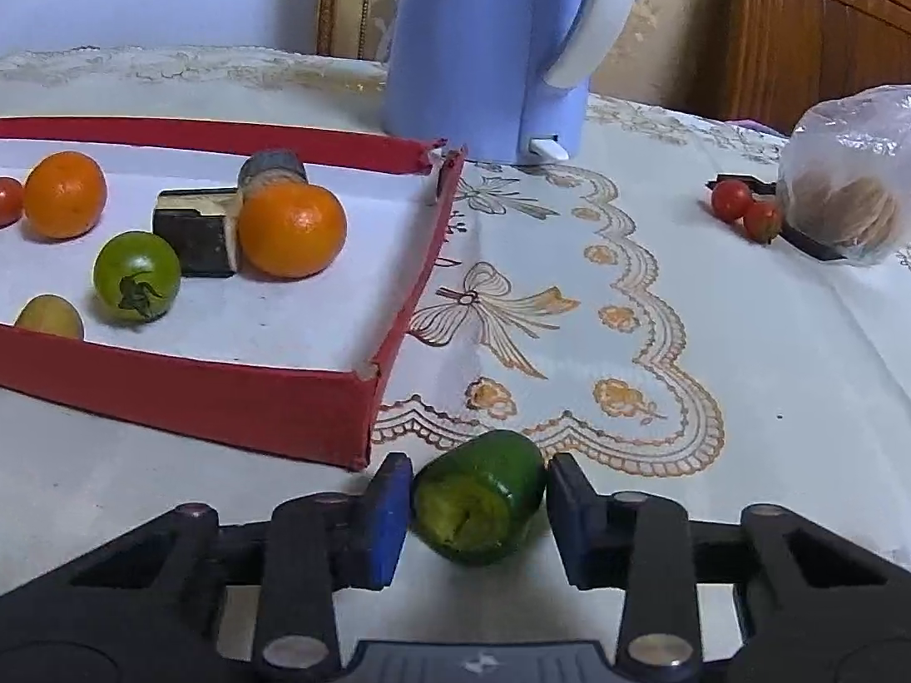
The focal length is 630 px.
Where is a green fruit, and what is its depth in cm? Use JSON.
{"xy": [481, 498], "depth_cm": 14.6}
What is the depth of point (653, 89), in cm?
100.2
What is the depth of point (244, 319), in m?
0.22
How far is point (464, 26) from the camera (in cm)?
35.9
